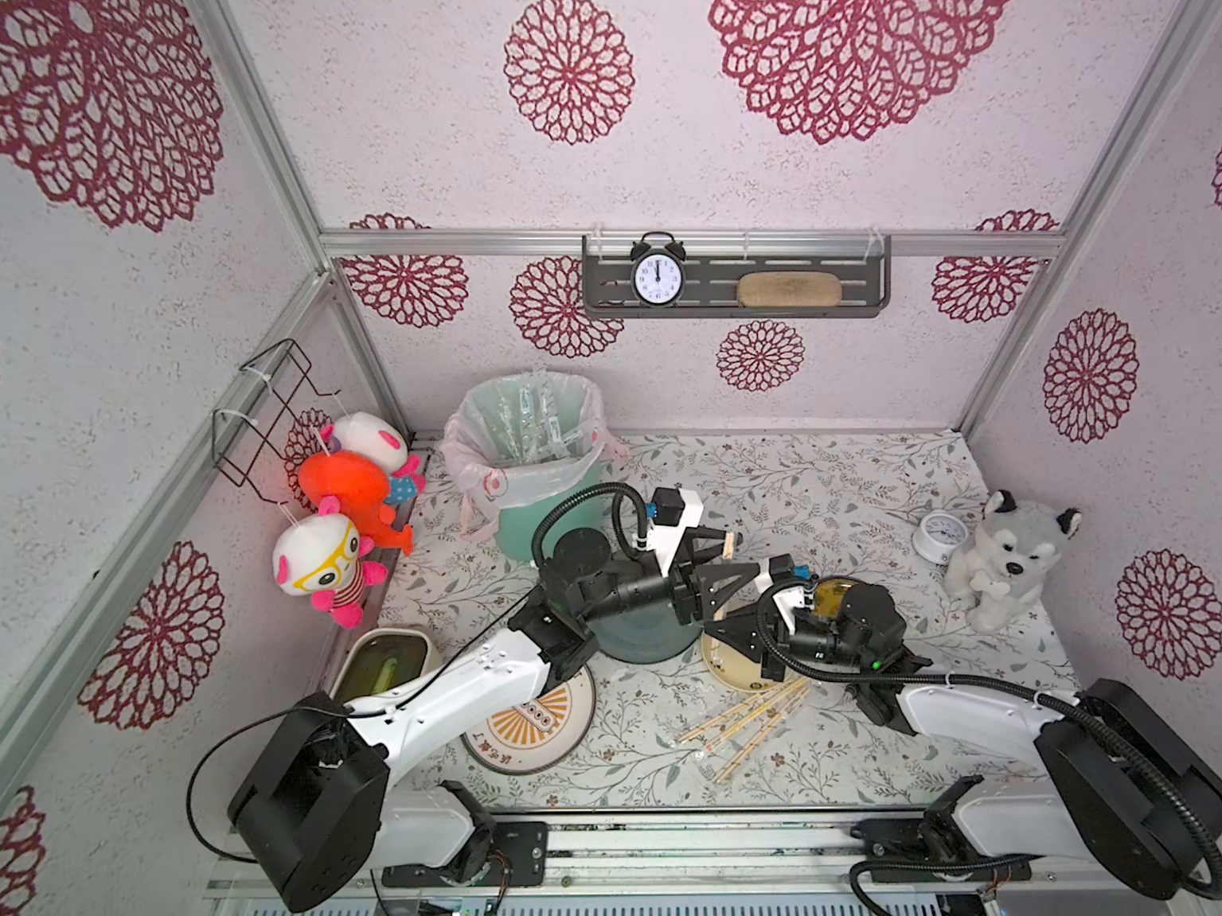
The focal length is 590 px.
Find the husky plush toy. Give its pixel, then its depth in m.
(1001, 571), 0.856 m
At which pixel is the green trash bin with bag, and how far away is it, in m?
(516, 435), 0.944 m
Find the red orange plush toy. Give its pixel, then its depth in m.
(374, 516), 0.982 m
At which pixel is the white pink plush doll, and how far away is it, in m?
(405, 472), 1.030 m
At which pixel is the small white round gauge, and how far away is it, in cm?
(938, 534), 103.1 cm
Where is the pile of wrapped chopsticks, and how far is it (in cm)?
(720, 740), 84.5 cm
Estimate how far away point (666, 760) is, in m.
0.836
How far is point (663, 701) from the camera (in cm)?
88.7
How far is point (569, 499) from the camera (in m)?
0.523
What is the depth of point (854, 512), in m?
1.116
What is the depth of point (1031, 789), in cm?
58.1
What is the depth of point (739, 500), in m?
1.131
